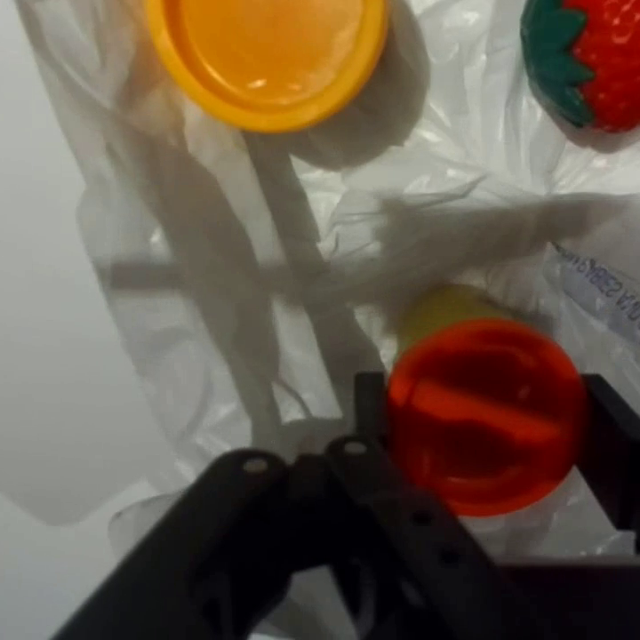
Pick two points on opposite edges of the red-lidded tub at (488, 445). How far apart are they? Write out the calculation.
Actual span ≈ 4.9 cm
Opposite edges: (398, 348), (567, 475)
Span in the image = sqrt((567 - 398)^2 + (475 - 348)^2) = 211 px
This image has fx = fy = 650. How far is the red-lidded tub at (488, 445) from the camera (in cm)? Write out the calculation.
Distance = focal length * actual span / span in the image = 650 * 4.9 / 211 = 15.1 cm
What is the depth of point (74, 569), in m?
0.28
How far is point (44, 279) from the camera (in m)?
0.23
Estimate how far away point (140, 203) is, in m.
0.13
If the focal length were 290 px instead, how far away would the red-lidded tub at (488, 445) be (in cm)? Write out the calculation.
Distance = focal length * actual span / span in the image = 290 * 4.9 / 211 = 6.7 cm
